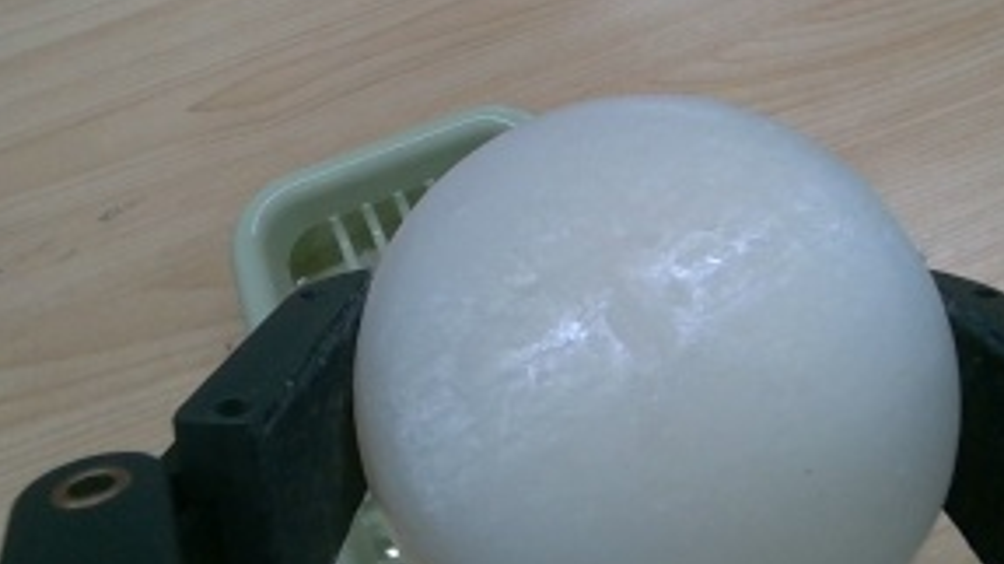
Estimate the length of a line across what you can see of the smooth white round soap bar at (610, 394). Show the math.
Actual size ≈ 6.0 cm
Endpoints: (358, 394), (956, 394)
Apparent size = 956 − 358 = 598 px
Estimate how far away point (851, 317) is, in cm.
7.1
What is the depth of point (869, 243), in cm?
7.5
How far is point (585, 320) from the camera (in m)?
0.070
